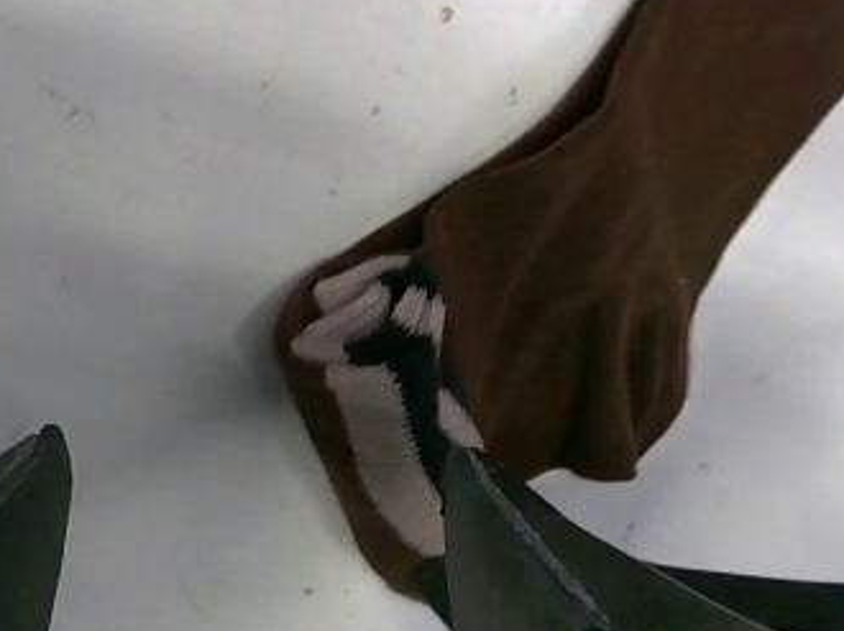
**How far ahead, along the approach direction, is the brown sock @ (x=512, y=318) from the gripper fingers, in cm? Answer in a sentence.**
The approach depth from the fingertips to the brown sock @ (x=512, y=318) is about 6.9 centimeters.

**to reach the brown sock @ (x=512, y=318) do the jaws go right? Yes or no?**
Yes

